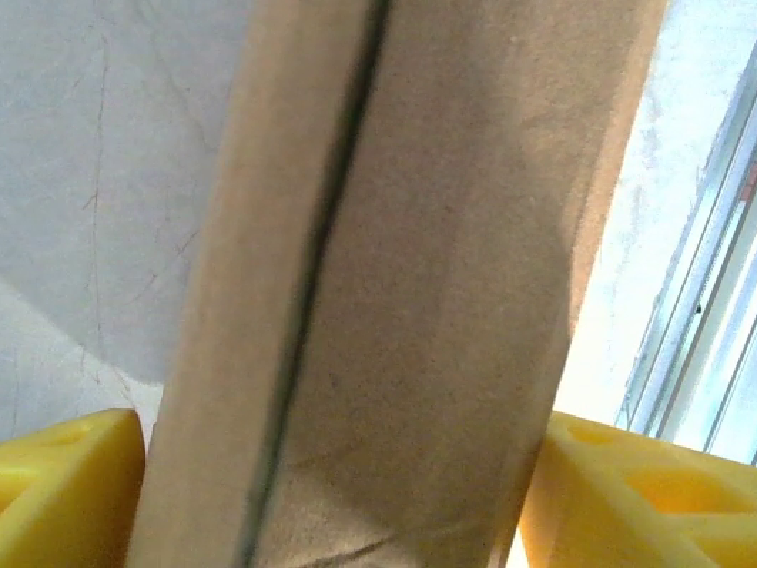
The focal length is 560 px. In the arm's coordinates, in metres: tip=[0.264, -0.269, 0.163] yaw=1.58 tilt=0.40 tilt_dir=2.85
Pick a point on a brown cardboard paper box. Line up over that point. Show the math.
Brown cardboard paper box: pixel (452, 36)
Where the gripper would land: (324, 439)
Offset right in the image ≈ 0.013 m
Offset up in the image ≈ 0.059 m
Image right, in the arm's axes = (cos(yaw), sin(yaw)) = (cos(1.58), sin(1.58)) = (-0.009, 1.000)
Image up, in the arm's axes = (-sin(yaw), cos(yaw)) = (-1.000, -0.009)
Move = offset right × image right + offset up × image up = 0.013 × (-0.009, 1.000) + 0.059 × (-1.000, -0.009) = (-0.059, 0.012) m
Goal = tip + move = (0.264, -0.269) + (-0.059, 0.012) = (0.205, -0.257) m
Distance to move = √((-0.059)² + 0.012²) = 0.060 m
Lined up to begin with (within 0.02 m)? 0.060 ≥ 0.02, so no
